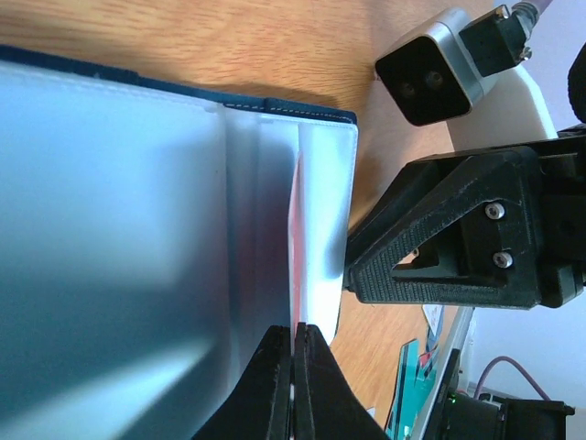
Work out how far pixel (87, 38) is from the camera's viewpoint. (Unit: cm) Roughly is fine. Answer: Somewhere near 7 cm.
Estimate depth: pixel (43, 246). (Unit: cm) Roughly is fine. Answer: Its depth is about 7 cm.
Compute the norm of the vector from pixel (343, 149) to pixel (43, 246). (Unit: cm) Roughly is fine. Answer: 10 cm or so.
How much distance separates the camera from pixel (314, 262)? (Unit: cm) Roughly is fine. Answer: Pixel (314, 262) sits about 13 cm away.
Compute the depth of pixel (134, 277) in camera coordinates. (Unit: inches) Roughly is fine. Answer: 3 in from the camera.
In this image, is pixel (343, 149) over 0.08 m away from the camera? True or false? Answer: True
